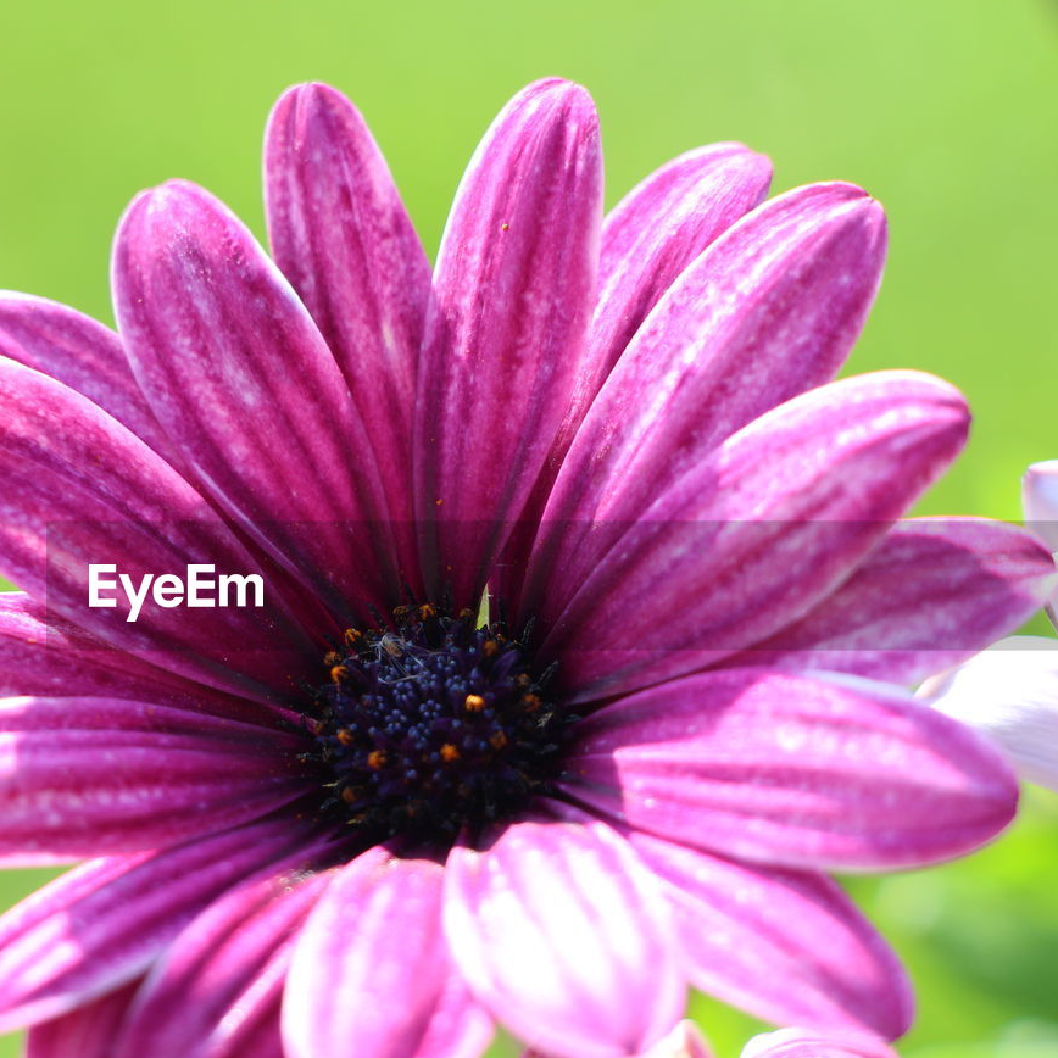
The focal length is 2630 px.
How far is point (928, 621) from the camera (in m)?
0.110
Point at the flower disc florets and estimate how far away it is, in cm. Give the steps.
Location: (432, 728)
Endpoints: (313, 764), (551, 690)
Size in pixels = sqrt((551 - 313)^2 + (764 - 690)^2) = 249 px
Real size: about 1.2 cm
Depth = focal length * real size / size in pixels = 2630 * 1.2 / 249 = 12.7 cm
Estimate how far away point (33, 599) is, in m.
0.123
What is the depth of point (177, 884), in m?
0.115
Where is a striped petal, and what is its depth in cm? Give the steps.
Location: (354, 271)
Endpoints: (302, 88), (415, 574)
Size in pixels = sqrt((415 - 302)^2 + (574 - 88)^2) = 499 px
Real size: about 2.4 cm
Depth = focal length * real size / size in pixels = 2630 * 2.4 / 499 = 12.6 cm
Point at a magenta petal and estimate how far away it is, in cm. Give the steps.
Location: (508, 332)
Endpoints: (457, 607), (555, 78)
Size in pixels = sqrt((555 - 457)^2 + (607 - 78)^2) = 538 px
Real size: about 2.5 cm
Depth = focal length * real size / size in pixels = 2630 * 2.5 / 538 = 12.2 cm
